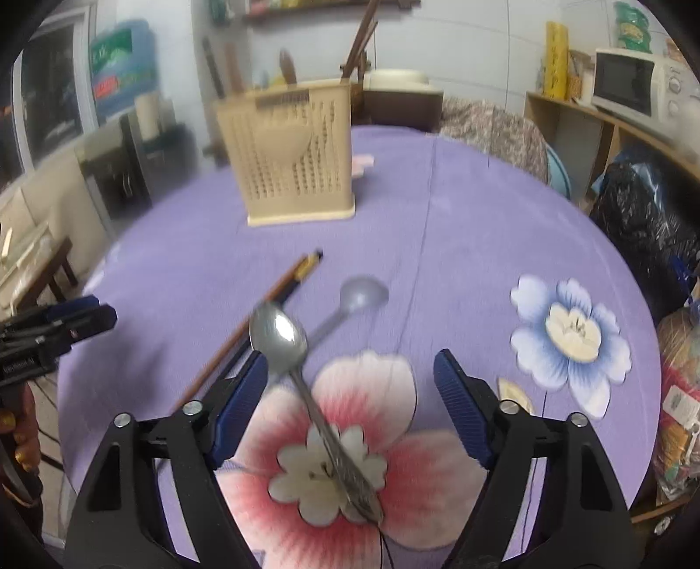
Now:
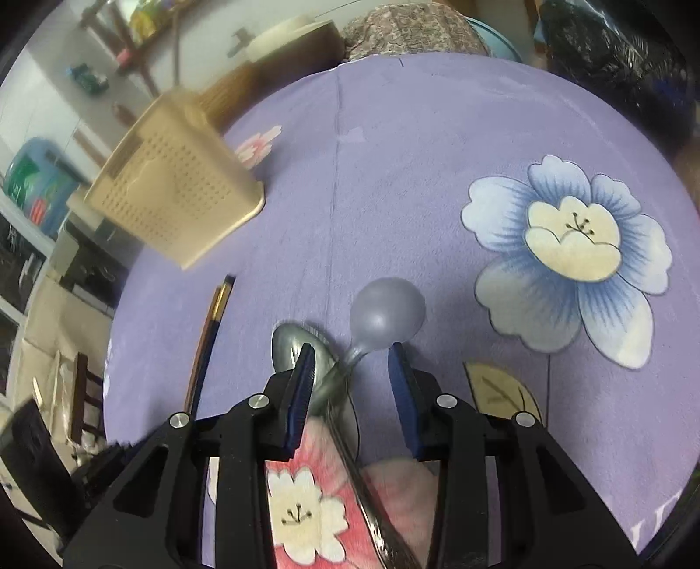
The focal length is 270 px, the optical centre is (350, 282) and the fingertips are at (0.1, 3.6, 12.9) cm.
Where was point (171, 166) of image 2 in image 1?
[313, 137]
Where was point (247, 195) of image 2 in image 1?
[346, 200]
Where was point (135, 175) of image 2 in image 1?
[278, 123]
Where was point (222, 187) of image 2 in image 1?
[336, 184]
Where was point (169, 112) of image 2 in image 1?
[343, 98]
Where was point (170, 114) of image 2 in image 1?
[342, 100]
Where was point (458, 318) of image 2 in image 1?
[498, 351]
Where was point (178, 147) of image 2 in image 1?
[329, 126]
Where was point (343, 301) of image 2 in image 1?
[420, 314]
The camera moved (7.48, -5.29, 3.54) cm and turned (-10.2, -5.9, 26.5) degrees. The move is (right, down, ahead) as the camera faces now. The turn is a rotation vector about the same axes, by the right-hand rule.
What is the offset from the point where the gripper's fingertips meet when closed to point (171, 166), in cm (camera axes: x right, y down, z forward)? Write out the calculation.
Same point in image 1: (313, 137)
Lens distortion: too large to triangulate
Depth ≈ 18.2 cm
Right of the camera ≈ -15.8 cm
Down from the camera ≈ -10.2 cm
From the fingertips = (right, down, depth) - fingertips = (-15.8, -10.2, 18.2) - (0.1, 3.6, 12.9) = (-15.9, -13.8, 5.3) cm
If I closed now, would that point be between the fingertips? no
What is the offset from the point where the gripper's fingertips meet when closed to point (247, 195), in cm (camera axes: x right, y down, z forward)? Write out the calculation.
Same point in image 1: (346, 200)
Lens distortion: too large to triangulate
Depth ≈ 24.2 cm
Right of the camera ≈ -10.1 cm
Down from the camera ≈ -8.5 cm
From the fingertips = (right, down, depth) - fingertips = (-10.1, -8.5, 24.2) - (0.1, 3.6, 12.9) = (-10.2, -12.1, 11.3) cm
If I closed now, would that point be between the fingertips? no
